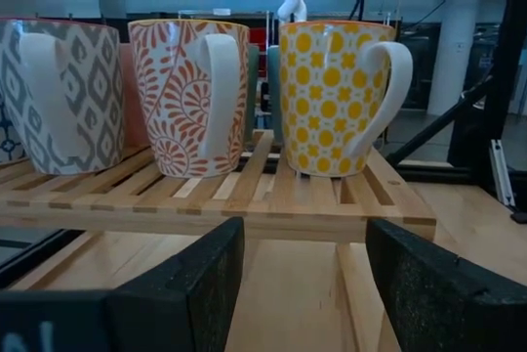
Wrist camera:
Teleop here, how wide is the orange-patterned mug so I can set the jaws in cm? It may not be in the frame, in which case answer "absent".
7.3 centimeters

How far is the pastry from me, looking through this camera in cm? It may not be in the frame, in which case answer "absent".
absent

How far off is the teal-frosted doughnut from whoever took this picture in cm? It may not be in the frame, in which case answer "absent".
absent

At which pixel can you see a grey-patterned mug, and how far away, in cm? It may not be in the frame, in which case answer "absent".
(60, 89), 20.2 centimeters

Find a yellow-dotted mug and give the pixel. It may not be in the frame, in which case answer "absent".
(334, 93)

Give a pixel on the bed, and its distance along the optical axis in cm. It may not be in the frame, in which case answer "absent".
absent

